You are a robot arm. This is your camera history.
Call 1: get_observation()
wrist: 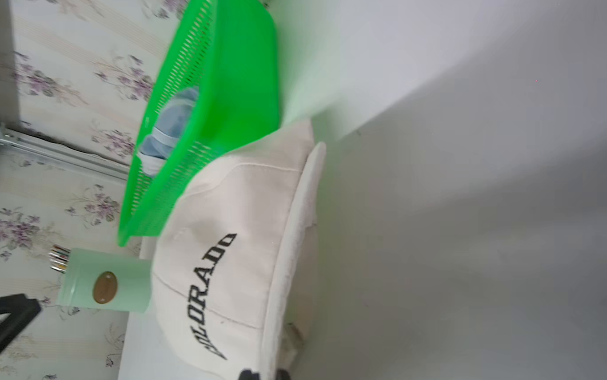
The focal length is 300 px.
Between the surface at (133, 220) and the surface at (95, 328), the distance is 50cm.
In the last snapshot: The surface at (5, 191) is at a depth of 62cm.
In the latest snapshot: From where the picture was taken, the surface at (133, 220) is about 36cm away.
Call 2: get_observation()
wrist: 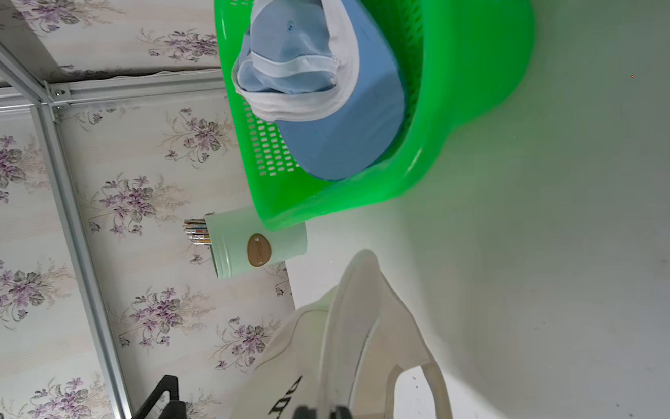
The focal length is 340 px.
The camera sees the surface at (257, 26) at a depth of 33cm.
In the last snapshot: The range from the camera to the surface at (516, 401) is 24cm.
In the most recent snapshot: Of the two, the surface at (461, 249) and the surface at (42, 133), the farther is the surface at (42, 133).
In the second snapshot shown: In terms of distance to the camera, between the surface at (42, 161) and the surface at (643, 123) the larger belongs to the surface at (42, 161).
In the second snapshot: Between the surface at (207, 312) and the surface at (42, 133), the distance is 45cm.
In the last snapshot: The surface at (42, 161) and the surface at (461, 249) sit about 76cm from each other.
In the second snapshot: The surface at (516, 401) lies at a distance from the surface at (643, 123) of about 18cm.
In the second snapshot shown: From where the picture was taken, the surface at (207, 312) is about 74cm away.
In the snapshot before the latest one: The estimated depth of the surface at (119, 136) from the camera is 72cm.
